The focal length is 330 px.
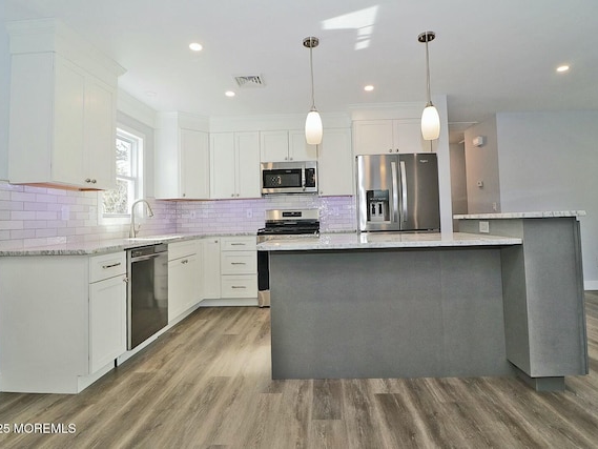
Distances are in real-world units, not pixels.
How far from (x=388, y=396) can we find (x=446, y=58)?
2.85 meters

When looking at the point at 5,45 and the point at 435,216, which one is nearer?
the point at 5,45

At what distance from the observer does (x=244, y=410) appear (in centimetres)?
184

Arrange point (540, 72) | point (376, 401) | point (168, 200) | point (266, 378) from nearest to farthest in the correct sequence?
point (376, 401), point (266, 378), point (540, 72), point (168, 200)

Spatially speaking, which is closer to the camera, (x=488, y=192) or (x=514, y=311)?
(x=514, y=311)

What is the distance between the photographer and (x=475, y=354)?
213 centimetres

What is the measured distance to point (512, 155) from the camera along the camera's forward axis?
4629 millimetres

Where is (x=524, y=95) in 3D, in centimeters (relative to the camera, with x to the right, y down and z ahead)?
(274, -156, 389)

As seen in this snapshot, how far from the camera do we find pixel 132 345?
257cm

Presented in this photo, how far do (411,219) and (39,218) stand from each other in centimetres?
361

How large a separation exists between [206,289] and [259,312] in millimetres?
797

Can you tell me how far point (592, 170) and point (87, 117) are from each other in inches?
242

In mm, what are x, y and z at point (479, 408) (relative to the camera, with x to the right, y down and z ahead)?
(986, 1003, 1757)

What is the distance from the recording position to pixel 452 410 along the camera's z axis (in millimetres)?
1746

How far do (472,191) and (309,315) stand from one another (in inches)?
175

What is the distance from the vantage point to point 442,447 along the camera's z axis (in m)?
1.46

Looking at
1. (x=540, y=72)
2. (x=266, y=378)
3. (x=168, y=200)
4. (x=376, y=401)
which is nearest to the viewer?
(x=376, y=401)

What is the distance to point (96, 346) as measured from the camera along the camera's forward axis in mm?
2164

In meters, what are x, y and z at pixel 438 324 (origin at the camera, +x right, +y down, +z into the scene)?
(0.93, 0.66, 2.15)

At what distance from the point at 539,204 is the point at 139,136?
5443mm

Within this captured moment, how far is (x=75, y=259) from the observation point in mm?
2122

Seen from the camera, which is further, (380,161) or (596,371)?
(380,161)

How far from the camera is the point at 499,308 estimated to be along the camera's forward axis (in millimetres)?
2128
